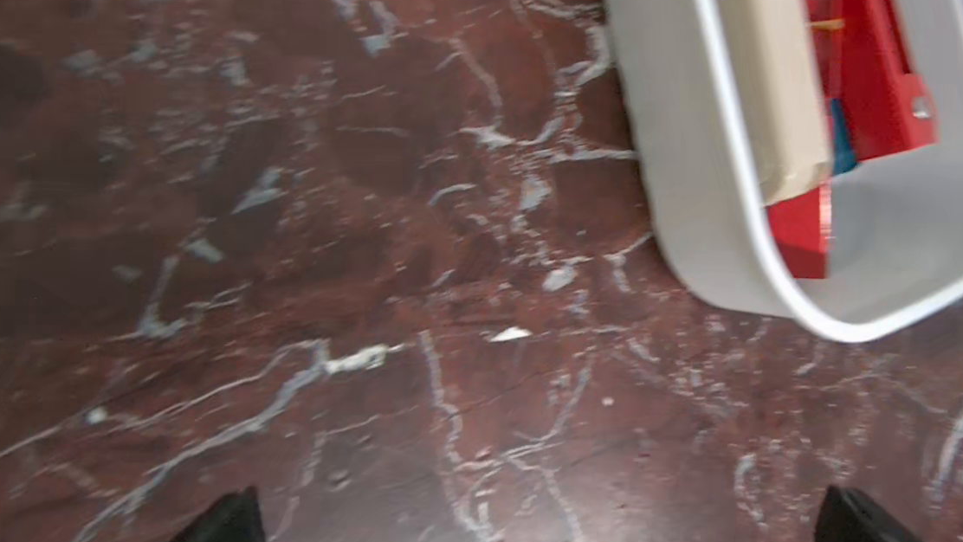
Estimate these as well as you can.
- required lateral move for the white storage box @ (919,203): right
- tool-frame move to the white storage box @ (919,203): 184 mm to the right, 46 mm down and 184 mm forward
